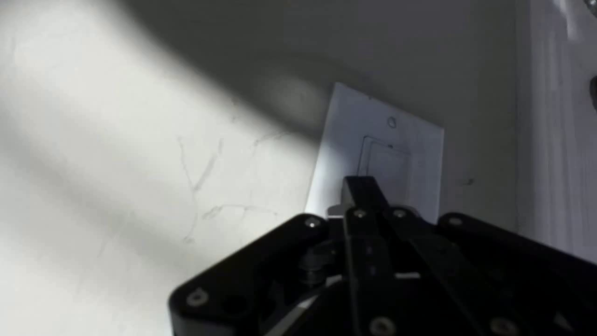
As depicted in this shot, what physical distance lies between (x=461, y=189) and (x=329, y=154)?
3.70 inches

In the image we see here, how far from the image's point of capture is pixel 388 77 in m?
0.219

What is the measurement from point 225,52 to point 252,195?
0.256ft

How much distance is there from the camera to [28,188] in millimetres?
138

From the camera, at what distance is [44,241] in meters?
0.136

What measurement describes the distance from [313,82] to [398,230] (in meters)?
0.111

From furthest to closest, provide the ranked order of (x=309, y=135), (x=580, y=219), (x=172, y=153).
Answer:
(x=580, y=219)
(x=309, y=135)
(x=172, y=153)

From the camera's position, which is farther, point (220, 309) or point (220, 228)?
point (220, 228)

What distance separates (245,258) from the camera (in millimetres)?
95

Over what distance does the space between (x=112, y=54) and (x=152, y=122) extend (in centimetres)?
3.8

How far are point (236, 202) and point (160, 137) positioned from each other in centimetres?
4.7

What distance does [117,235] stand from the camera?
145 mm

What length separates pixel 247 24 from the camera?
7.58 inches

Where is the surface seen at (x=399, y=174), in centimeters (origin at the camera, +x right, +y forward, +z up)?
(5.8, 20.2, -0.3)

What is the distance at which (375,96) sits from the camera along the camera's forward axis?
211mm

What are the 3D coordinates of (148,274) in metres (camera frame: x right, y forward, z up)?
(-0.065, 0.146, -0.045)

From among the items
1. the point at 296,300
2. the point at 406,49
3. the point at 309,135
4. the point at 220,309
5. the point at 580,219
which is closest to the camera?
the point at 220,309

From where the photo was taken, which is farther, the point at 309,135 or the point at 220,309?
the point at 309,135

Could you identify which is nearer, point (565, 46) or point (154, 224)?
point (154, 224)

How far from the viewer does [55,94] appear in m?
0.149

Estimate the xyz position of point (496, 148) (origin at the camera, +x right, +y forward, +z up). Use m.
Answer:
(0.137, 0.240, 0.015)

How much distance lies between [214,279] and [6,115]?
124mm

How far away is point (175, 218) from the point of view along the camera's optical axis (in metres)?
0.155
